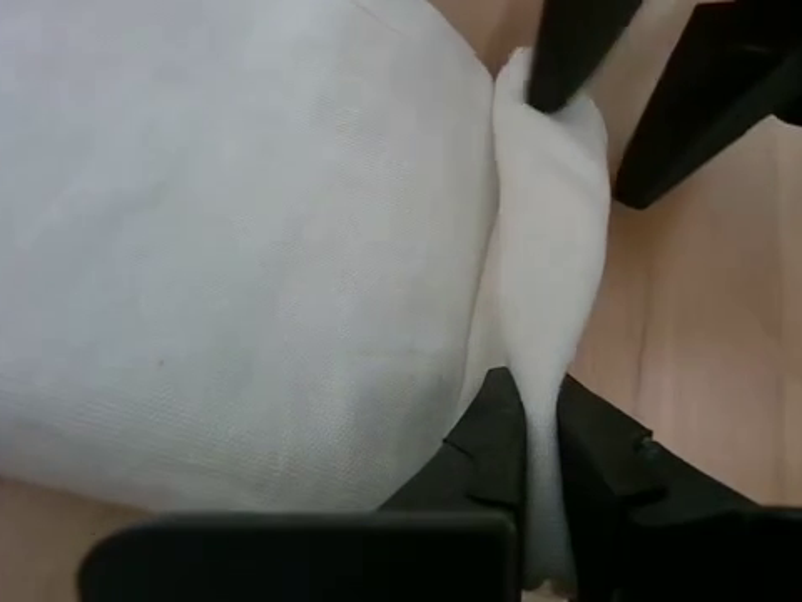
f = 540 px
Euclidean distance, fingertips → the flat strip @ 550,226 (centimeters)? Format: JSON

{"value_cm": 3.7}

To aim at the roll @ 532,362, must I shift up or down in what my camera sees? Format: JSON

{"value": "up"}

